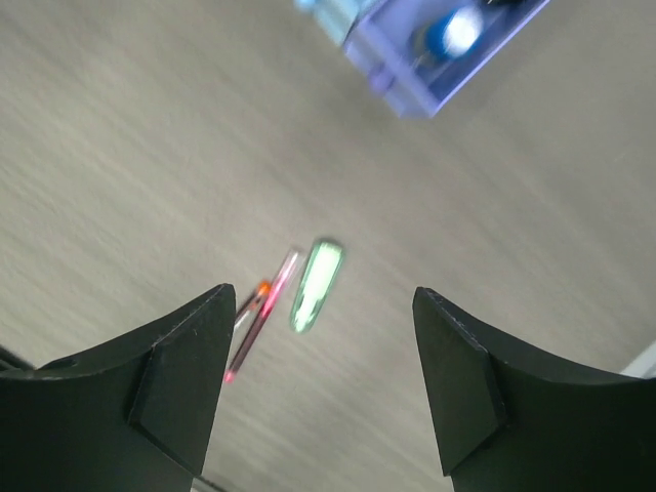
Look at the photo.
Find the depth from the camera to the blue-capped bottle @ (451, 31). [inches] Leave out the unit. 9.9
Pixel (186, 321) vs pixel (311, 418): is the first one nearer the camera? Yes.
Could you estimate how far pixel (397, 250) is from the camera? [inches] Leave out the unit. 14.1
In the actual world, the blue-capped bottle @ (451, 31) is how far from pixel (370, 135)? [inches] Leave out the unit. 4.0
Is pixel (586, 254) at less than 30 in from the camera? Yes.
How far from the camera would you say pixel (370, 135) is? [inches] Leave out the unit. 13.1
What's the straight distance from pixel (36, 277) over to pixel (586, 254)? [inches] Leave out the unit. 19.5
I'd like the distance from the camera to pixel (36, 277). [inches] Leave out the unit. 13.6
